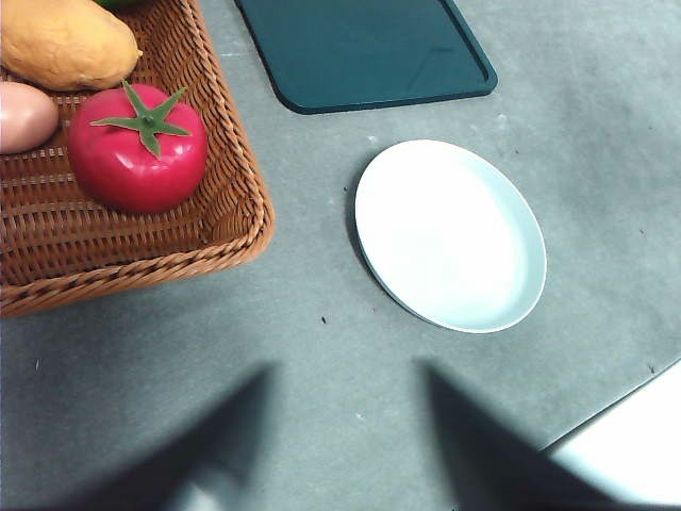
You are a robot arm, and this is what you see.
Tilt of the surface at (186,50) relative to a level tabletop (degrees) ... 68
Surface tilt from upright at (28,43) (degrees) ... 33
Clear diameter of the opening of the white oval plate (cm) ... 17
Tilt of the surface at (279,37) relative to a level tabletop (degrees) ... 2
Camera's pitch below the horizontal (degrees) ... 58
